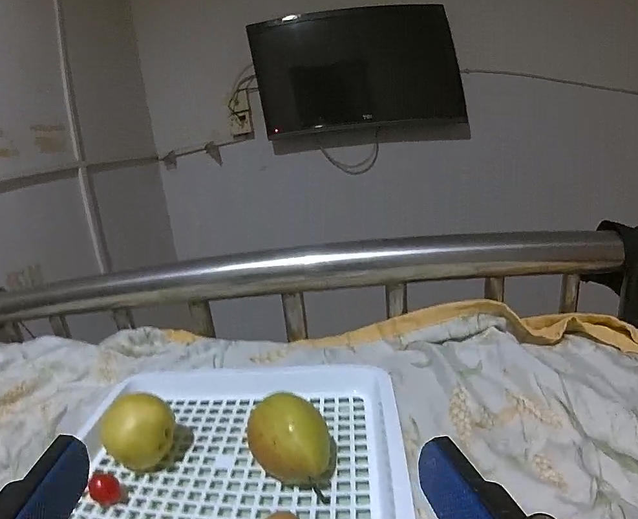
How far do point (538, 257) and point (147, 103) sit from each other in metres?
1.549

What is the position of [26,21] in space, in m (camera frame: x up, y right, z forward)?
(0.747, -0.773, 0.763)

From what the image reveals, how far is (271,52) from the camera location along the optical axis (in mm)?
1322

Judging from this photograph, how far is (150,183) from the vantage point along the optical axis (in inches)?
58.09

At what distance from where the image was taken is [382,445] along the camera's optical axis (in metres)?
0.319

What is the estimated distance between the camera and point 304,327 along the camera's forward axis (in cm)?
55.1

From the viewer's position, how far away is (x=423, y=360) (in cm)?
46.0

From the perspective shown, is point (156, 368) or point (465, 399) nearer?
point (465, 399)

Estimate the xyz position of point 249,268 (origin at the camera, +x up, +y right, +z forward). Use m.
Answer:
(-0.011, -0.092, 0.525)

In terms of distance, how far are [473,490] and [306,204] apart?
4.961ft

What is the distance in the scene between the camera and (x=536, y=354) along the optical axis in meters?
0.400

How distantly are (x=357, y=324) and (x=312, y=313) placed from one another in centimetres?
18.7

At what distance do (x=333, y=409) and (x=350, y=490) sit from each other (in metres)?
0.119

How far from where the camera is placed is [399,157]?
58.20 inches

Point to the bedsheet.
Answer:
(544, 430)

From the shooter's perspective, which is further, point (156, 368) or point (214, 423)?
point (156, 368)

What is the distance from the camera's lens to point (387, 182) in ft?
4.954

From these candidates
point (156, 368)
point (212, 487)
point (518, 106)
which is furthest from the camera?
point (518, 106)
